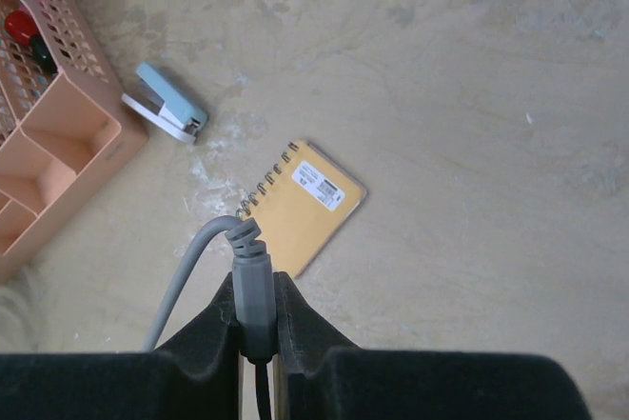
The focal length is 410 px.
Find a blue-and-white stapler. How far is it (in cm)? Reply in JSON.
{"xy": [162, 104], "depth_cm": 43.6}
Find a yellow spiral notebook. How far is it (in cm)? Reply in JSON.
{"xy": [307, 195], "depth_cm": 37.2}
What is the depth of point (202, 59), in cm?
44.2
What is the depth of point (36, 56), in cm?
51.1
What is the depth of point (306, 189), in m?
0.372
